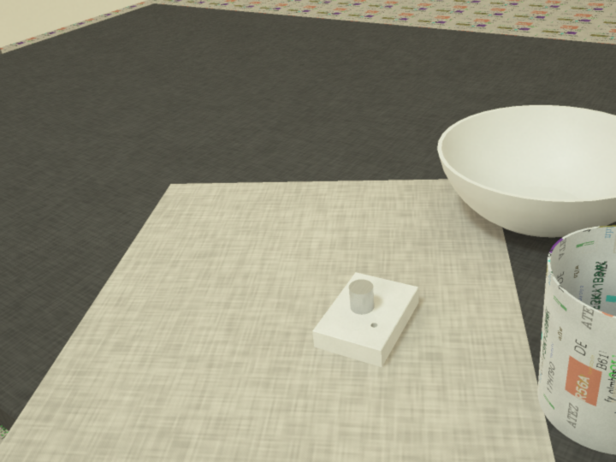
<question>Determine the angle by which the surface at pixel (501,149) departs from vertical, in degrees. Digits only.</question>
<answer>35</answer>
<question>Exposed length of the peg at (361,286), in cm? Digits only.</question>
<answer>1.6</answer>
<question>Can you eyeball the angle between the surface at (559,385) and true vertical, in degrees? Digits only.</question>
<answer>3</answer>
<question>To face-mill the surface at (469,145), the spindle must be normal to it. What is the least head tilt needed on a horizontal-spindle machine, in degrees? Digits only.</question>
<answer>26</answer>
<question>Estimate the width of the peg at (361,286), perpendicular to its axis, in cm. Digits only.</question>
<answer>1.6</answer>
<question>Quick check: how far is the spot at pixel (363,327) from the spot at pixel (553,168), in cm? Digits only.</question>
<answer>25.6</answer>
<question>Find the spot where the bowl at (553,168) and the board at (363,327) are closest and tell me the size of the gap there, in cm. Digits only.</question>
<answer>8.1</answer>
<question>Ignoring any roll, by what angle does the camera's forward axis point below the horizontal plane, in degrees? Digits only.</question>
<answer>33</answer>
